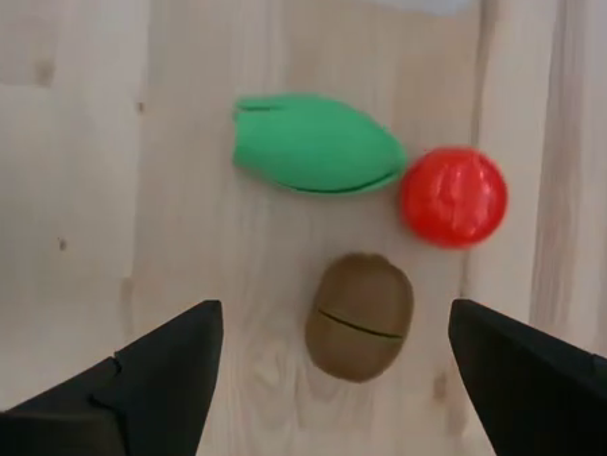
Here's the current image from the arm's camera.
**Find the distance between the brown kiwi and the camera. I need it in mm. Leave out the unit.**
211

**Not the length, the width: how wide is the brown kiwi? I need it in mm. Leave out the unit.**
49

